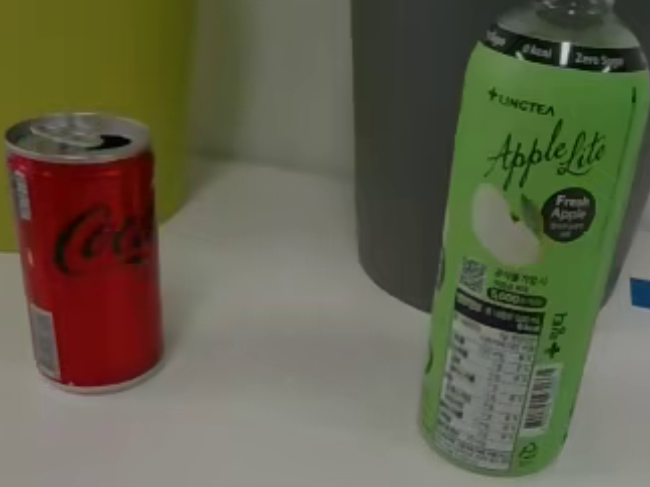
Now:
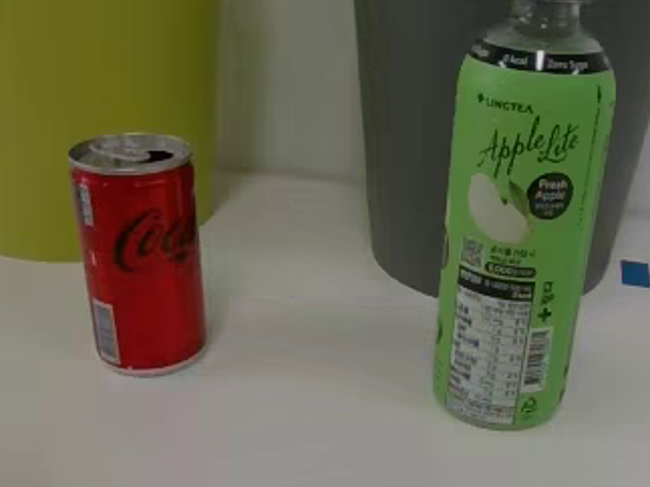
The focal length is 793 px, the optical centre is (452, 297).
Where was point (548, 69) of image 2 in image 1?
[575, 64]
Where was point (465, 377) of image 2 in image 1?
[457, 415]
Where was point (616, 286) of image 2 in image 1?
[625, 308]
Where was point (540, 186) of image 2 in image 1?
[557, 202]
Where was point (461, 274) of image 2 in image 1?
[459, 299]
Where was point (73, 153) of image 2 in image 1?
[10, 136]
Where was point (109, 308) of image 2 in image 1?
[48, 316]
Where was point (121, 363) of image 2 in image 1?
[62, 378]
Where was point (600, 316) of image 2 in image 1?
[608, 342]
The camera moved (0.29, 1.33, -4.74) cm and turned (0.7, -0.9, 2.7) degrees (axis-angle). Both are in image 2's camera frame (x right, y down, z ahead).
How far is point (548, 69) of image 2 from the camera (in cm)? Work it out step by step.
In image 1: (575, 64)
Lens distortion: small
With the camera's turn undone = (575, 64) rotated by (-0.7, 0.9, -2.7) degrees = (576, 68)
Disparity in x = 576 − 548 = 28 px
Pixels from centre = 576 − 452 = 124 px
Depth = (focal length × move right − pixels from centre × move ahead) / disparity = (793 × 0.29 − 124 × (-4.74)) / 28 = (229.97 − (-587.76)) / 28 = 817.73 / 28 = 29.2 cm
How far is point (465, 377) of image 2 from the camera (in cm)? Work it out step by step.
In image 1: (457, 415)
Lens distortion: small
With the camera's turn undone = (457, 415) rotated by (-0.7, 0.9, -2.7) degrees = (475, 424)
Disparity in y = 424 − 377 = 47 px
Pixels from centre = 424 − 297 = 127 px
Depth = (focal length × move down − pixels from centre × move ahead) / disparity = (793 × 1.33 − 127 × (-4.74)) / 47 = (1054.69 − (-601.98)) / 47 = 1656.67 / 47 = 35.2 cm
